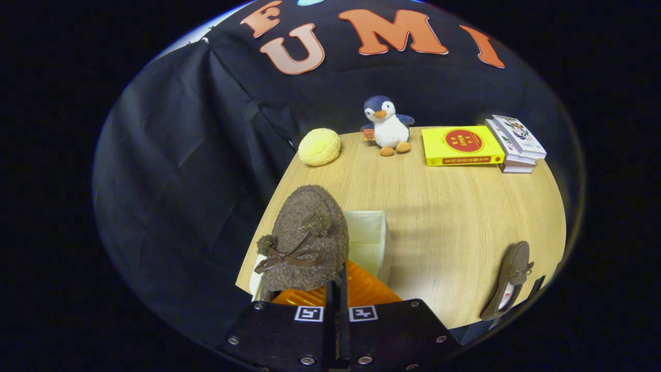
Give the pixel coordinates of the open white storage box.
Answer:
[369, 239]

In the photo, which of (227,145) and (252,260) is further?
(227,145)

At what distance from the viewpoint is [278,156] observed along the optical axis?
1.03 metres

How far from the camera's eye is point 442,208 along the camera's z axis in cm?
36.5

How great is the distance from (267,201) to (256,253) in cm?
62.1

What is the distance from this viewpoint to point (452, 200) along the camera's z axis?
36.4 cm

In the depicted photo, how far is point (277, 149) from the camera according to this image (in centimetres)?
100.4

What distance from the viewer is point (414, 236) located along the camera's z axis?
35.3 centimetres

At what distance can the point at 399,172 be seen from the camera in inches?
19.18

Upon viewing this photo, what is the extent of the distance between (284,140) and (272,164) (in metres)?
0.20

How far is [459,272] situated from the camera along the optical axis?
25.0 centimetres

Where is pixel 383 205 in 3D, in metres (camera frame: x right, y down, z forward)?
(0.127, 0.040, 0.439)

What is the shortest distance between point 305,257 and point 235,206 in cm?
87.5

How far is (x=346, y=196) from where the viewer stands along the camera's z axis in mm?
507

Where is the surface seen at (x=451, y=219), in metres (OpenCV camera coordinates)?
(0.280, 0.075, 0.337)

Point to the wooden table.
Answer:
(454, 206)

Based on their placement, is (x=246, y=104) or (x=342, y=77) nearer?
(x=342, y=77)

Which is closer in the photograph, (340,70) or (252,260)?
(252,260)

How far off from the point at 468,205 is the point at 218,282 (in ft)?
3.62
